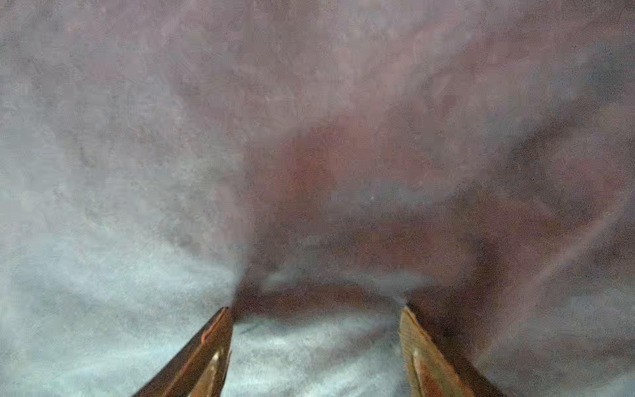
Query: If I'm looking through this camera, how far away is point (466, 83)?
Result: Roughly 8.2cm from the viewpoint.
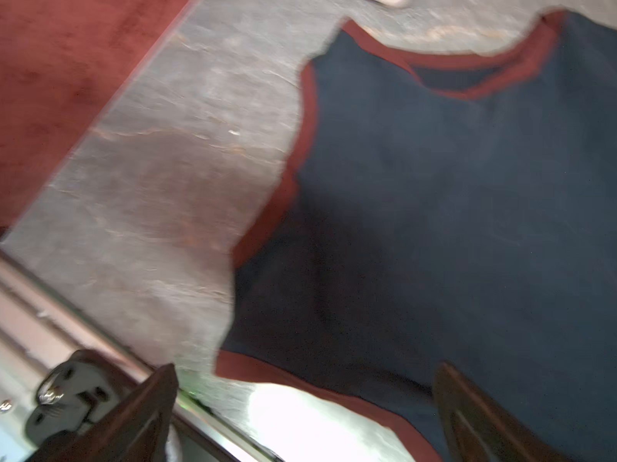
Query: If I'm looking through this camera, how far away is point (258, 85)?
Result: Roughly 30.2cm from the viewpoint.
